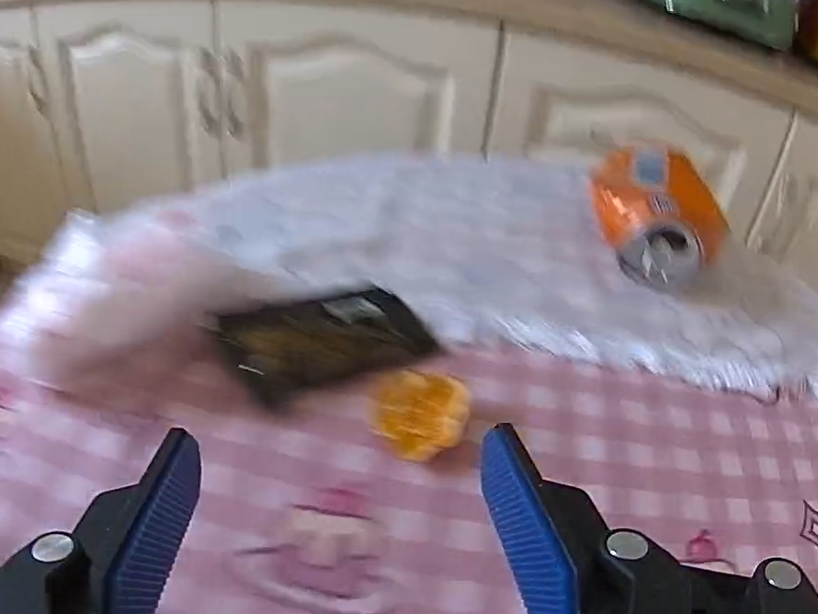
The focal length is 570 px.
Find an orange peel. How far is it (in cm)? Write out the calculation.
Position in the image: (418, 415)
Opposite edges: (370, 414), (468, 419)
Size in pixels = √((468 − 370)² + (419 − 414)²) = 98 px
True size ≈ 4.0 cm
Distance from the camera = focal length × true size ÷ size in pixels = 570 × 4.0 ÷ 98 = 23.3 cm
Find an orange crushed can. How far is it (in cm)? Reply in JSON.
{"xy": [657, 216], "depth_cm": 27.4}
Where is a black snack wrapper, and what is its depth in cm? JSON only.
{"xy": [326, 341], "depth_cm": 24.9}
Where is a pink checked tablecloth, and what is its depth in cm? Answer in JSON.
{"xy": [657, 443], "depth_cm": 21.9}
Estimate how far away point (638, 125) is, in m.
0.64
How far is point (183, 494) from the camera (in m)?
0.10
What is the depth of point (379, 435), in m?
0.22
